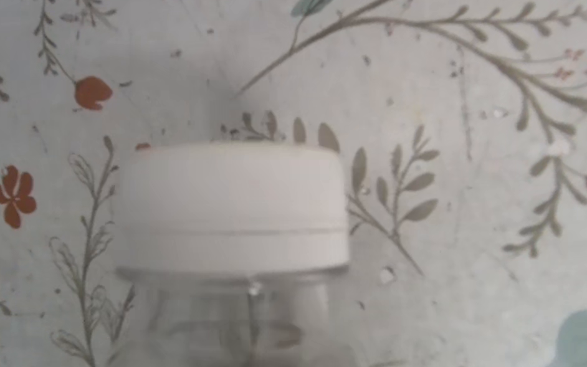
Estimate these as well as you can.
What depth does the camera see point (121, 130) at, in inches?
The depth is 4.6 in.
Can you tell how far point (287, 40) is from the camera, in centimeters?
11.2 cm.
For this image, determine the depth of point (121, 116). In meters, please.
Somewhere near 0.117 m.
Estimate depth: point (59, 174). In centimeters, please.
The depth is 11.8 cm.
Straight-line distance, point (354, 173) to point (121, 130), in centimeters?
That's roughly 6.5 cm.
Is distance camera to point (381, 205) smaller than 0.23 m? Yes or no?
Yes
